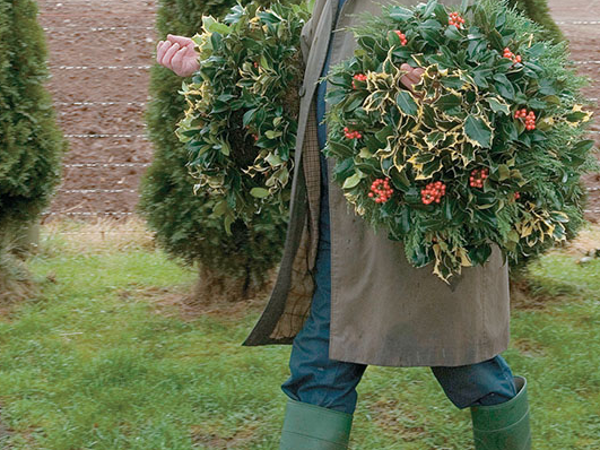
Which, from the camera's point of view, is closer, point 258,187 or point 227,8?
point 258,187

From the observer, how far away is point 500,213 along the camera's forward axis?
298 centimetres

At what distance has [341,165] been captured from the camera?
302cm

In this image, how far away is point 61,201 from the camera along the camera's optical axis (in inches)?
388

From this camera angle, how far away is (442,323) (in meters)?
3.22

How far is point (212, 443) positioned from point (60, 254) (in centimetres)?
345

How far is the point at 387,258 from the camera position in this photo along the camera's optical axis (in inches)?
127

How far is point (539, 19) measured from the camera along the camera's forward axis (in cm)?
583

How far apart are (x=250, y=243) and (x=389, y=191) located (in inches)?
118

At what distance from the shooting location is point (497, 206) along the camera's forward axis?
2970 millimetres

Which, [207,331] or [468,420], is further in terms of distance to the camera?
[207,331]

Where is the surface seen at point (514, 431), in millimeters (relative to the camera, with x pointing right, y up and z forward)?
(653, -628, 3431)

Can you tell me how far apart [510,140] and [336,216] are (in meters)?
0.62

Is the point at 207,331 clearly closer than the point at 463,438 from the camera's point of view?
No

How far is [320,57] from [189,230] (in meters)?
2.68

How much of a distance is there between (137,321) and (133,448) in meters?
1.67

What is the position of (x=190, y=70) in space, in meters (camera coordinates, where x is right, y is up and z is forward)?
(-0.36, 0.51, 3.81)

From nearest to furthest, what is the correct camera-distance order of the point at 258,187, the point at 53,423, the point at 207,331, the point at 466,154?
1. the point at 466,154
2. the point at 258,187
3. the point at 53,423
4. the point at 207,331

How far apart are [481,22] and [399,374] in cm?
218

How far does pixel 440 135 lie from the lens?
286cm

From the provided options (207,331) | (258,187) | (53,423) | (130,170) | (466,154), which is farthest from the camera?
(130,170)

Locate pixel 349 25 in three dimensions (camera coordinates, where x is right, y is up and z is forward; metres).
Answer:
(0.15, 0.59, 3.33)

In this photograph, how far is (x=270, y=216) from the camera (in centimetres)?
576
